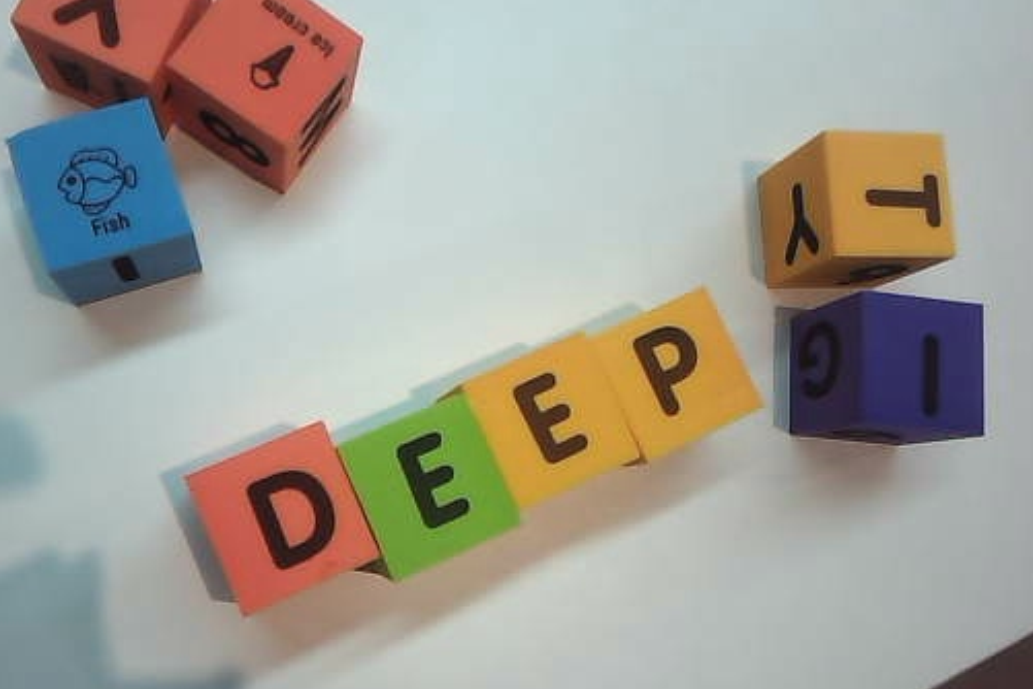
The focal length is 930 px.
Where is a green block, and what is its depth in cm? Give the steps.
Pixel: (425, 475)
Opposite edges: (400, 420), (458, 552)
Span in pixels = sqrt((458 - 400)^2 + (552 - 420)^2) = 144 px
True span ≈ 5.0 cm
Depth = focal length * true span / span in pixels = 930 * 5.0 / 144 = 32.3 cm
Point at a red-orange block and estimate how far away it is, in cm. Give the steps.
Pixel: (279, 506)
Opposite edges: (215, 546), (351, 487)
Span in pixels = sqrt((351 - 215)^2 + (546 - 487)^2) = 148 px
True span ≈ 4.9 cm
Depth = focal length * true span / span in pixels = 930 * 4.9 / 148 = 30.8 cm
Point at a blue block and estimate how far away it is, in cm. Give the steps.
Pixel: (95, 176)
Opposite edges: (77, 116), (131, 290)
Span in pixels = sqrt((131 - 77)^2 + (290 - 116)^2) = 182 px
True span ≈ 6.5 cm
Depth = focal length * true span / span in pixels = 930 * 6.5 / 182 = 33.2 cm
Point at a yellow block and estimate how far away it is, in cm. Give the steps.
Pixel: (683, 382)
Opposite edges: (649, 313), (704, 433)
Span in pixels = sqrt((704 - 649)^2 + (433 - 313)^2) = 132 px
True span ≈ 4.8 cm
Depth = focal length * true span / span in pixels = 930 * 4.8 / 132 = 33.8 cm
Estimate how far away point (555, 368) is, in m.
0.334
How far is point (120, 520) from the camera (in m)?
0.353
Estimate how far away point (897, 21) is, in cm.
43.1
